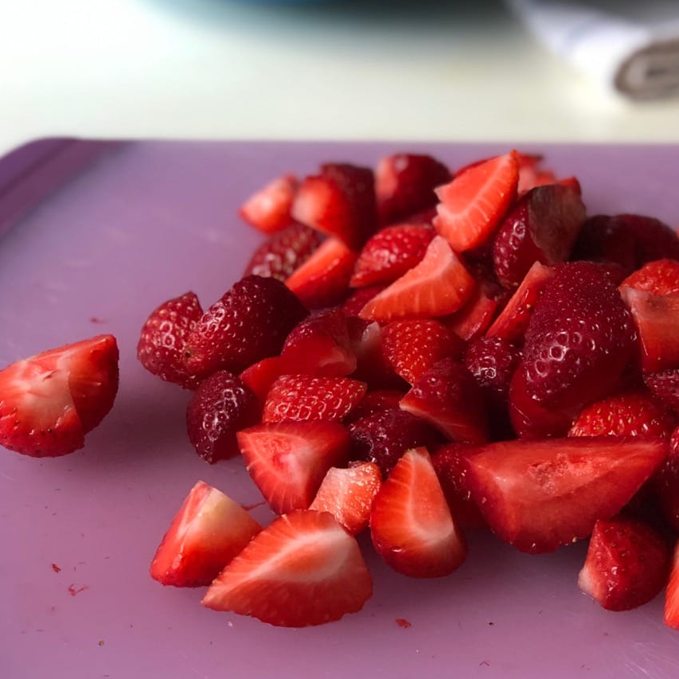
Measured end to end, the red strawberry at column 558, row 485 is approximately 4 centimeters.
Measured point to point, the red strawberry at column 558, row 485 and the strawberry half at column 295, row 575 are 5 centimeters apart.
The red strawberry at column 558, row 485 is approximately 2 centimeters in width.
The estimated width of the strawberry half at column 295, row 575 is 2 centimeters.
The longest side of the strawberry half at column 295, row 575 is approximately 3 centimeters.
